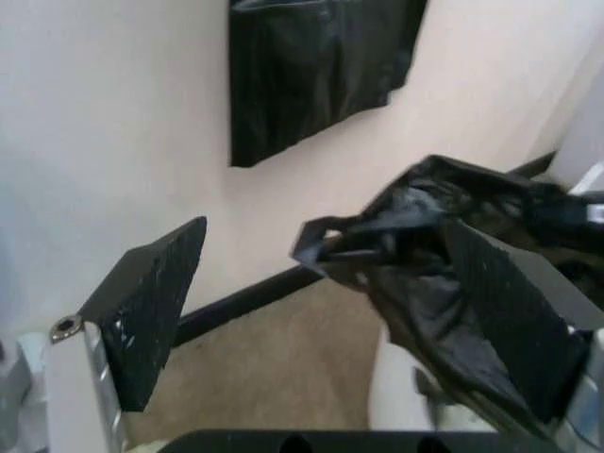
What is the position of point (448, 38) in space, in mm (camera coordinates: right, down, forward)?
(265, -256, 546)

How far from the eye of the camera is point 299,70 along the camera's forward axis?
0.342m

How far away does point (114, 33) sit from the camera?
0.316 m

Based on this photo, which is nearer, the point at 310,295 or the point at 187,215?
the point at 187,215

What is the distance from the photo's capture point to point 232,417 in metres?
0.507

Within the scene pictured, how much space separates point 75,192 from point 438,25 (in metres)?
0.579

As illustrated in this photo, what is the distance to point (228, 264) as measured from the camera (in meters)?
0.548

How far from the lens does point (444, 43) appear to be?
54.9 cm

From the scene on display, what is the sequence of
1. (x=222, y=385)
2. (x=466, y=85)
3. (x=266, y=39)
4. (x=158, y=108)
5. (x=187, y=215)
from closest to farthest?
(x=266, y=39) → (x=158, y=108) → (x=187, y=215) → (x=222, y=385) → (x=466, y=85)

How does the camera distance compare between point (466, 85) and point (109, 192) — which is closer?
point (109, 192)

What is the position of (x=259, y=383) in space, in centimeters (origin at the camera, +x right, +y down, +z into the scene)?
(-7.5, 20.8, 54.5)

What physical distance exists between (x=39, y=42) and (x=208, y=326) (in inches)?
16.09

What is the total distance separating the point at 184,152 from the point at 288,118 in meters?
0.153

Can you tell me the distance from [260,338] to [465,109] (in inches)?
22.56

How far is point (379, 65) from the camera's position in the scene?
1.491 feet

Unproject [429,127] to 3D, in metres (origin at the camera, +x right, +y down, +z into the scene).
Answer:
(0.270, -0.157, 0.640)

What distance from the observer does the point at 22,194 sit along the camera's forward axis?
1.131ft

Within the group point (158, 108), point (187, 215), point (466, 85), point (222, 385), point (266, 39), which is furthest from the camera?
point (466, 85)

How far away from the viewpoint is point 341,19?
0.358 metres

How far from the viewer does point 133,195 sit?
15.98 inches

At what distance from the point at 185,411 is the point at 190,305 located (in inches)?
5.20

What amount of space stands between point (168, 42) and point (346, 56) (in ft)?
0.700

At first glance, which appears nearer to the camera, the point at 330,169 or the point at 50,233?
the point at 50,233
